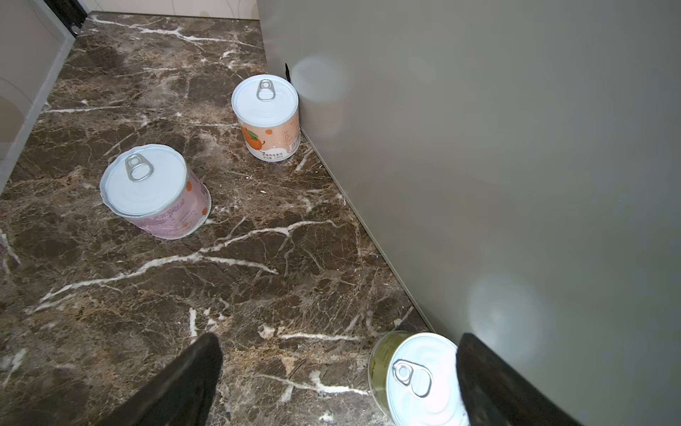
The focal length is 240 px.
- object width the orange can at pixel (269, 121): 6.7 centimetres
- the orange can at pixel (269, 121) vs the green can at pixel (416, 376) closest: the green can
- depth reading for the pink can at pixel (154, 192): 22.4 centimetres
